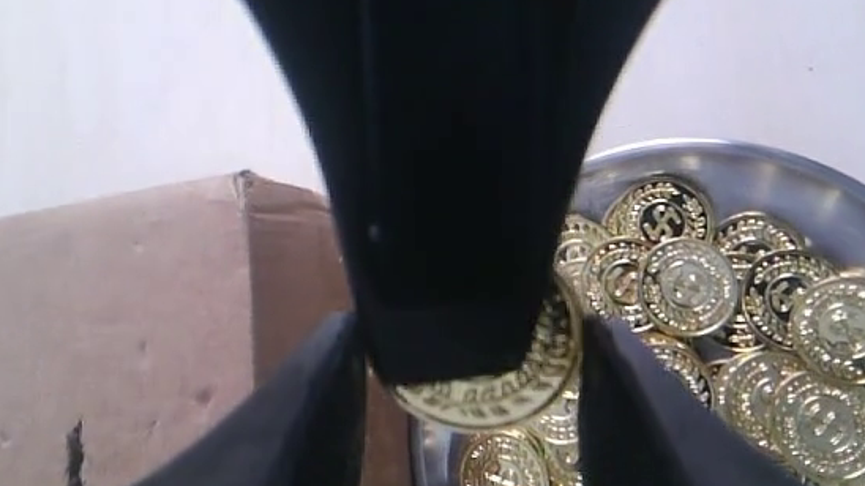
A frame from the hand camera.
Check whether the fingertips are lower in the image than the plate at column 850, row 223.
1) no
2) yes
2
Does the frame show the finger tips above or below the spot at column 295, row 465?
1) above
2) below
1
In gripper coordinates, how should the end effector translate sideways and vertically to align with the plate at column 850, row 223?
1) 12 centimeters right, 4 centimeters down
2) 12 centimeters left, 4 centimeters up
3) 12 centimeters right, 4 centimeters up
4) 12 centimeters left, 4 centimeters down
1
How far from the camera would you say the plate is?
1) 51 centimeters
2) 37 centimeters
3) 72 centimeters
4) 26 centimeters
4
